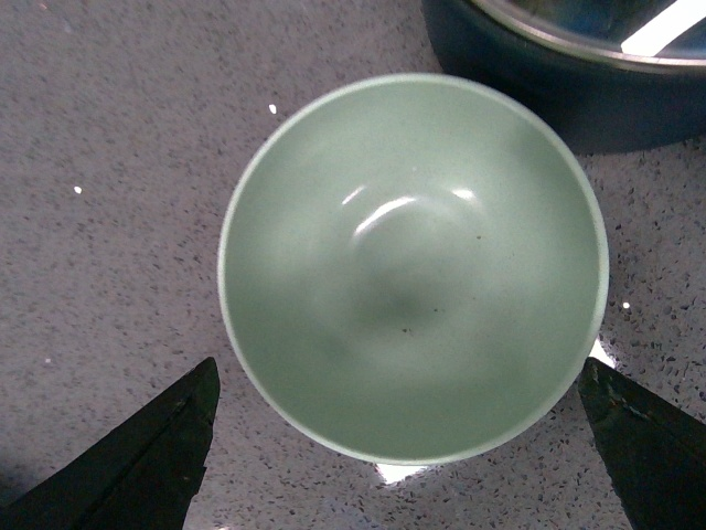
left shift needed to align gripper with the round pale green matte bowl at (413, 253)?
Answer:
no
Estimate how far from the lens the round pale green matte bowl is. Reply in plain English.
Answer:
From where the picture was taken, the round pale green matte bowl is about 19.3cm away.
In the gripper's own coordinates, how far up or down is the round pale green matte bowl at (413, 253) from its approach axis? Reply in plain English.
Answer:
The up/down move of the end effector in its own frame that lines it up with the round pale green matte bowl at (413, 253) is 2.1cm down.
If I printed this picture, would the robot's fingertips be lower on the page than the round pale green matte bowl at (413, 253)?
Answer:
Yes.
